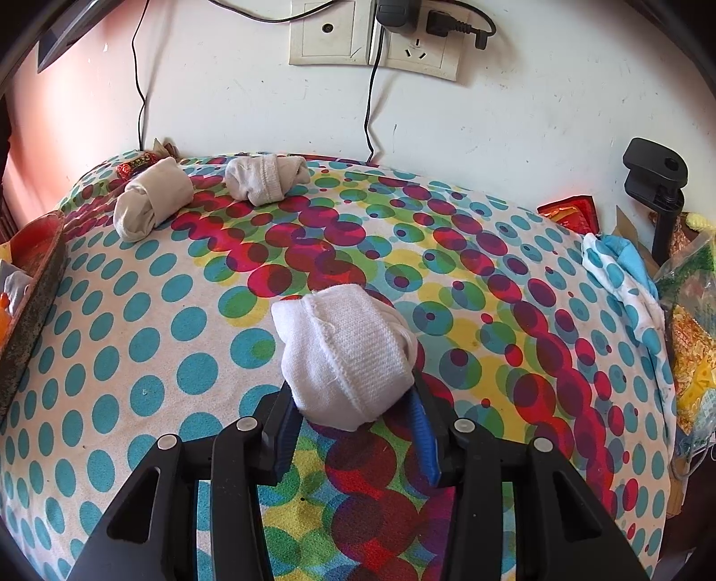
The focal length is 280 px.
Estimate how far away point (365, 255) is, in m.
0.180
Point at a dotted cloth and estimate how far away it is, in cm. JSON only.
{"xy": [134, 339], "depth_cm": 12.5}
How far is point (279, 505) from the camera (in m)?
0.086
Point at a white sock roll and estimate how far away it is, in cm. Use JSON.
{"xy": [344, 349], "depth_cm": 8.6}
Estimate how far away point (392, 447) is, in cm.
10.6
